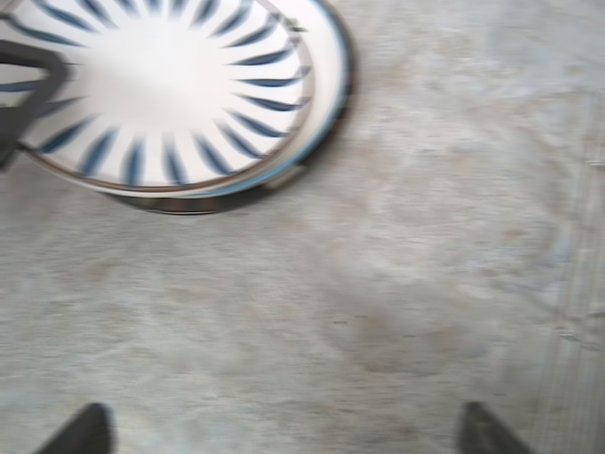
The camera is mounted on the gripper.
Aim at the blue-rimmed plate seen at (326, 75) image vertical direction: up
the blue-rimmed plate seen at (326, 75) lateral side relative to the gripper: right
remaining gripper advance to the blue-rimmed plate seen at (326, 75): 0.231 meters
